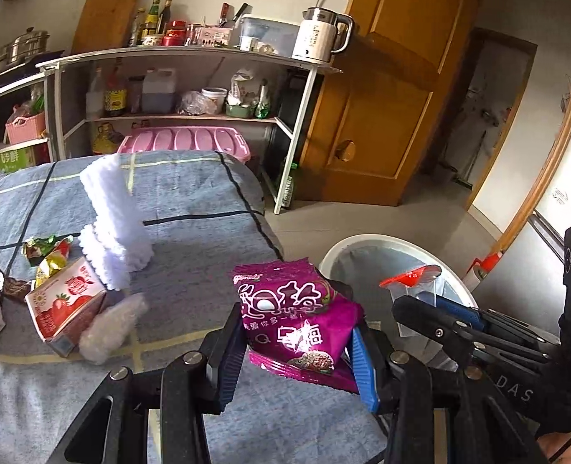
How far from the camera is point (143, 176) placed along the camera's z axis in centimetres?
34.7

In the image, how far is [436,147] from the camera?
2460 mm

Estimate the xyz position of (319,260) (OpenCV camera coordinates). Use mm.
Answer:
(141, 120, 1065)

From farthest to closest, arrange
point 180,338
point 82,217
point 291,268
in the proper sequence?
point 82,217 > point 180,338 > point 291,268

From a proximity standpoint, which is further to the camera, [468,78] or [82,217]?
[468,78]

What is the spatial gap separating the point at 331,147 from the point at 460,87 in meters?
2.24

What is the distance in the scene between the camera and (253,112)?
1.17m

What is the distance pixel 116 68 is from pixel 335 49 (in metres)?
0.94

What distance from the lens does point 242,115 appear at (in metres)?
1.14

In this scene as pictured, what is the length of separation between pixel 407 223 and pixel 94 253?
1.64m

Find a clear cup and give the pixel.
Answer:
(422, 291)

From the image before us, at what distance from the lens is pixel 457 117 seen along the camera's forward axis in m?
2.33

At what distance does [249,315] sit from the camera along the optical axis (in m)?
0.10

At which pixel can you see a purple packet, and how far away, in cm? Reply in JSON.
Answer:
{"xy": [296, 317], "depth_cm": 9.7}

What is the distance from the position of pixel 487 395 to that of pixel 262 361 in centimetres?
8.9

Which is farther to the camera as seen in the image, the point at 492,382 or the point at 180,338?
the point at 180,338

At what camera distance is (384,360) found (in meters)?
0.07

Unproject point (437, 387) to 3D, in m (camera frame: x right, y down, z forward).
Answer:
(0.048, 0.050, 0.061)

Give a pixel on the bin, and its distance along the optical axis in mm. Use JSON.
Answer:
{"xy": [367, 242], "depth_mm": 348}

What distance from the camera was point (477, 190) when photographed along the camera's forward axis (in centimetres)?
196.2

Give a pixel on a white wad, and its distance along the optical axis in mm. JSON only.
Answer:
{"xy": [110, 325], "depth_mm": 150}
